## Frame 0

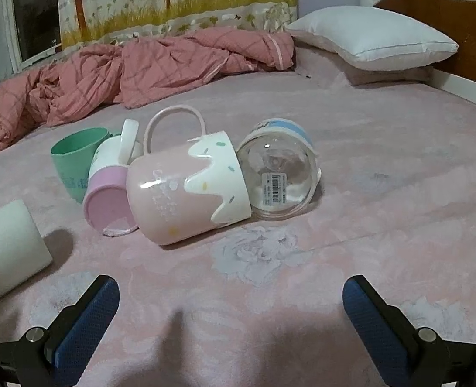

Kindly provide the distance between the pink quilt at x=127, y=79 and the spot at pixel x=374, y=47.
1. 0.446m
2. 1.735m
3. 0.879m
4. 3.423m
3. 0.879m

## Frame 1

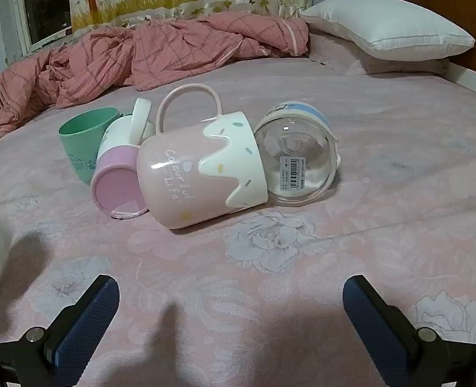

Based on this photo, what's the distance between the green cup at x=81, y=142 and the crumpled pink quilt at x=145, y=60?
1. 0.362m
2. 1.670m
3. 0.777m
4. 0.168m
3. 0.777m

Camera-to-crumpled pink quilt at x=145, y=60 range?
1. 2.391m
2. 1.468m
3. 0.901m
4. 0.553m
3. 0.901m

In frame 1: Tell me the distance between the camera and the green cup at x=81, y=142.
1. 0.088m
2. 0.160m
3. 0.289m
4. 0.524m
3. 0.289m

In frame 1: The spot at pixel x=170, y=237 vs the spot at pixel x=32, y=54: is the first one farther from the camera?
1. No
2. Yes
1. No

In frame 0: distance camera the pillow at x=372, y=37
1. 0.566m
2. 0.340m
1. 0.566m

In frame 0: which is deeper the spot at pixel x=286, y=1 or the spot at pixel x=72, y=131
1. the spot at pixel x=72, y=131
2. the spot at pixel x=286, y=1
2. the spot at pixel x=286, y=1

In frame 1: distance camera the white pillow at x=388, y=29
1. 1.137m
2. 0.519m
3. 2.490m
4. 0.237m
2. 0.519m

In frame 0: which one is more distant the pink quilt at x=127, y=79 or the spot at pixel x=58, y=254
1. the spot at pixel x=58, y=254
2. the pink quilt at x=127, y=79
2. the pink quilt at x=127, y=79

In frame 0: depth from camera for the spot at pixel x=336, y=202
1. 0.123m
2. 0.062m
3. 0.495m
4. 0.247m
4. 0.247m

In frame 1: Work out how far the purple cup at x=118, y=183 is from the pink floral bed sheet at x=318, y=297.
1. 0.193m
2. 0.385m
1. 0.193m

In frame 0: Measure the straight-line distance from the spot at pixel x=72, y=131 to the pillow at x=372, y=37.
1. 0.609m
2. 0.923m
2. 0.923m

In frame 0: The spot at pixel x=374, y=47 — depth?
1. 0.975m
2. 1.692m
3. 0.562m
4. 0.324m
3. 0.562m

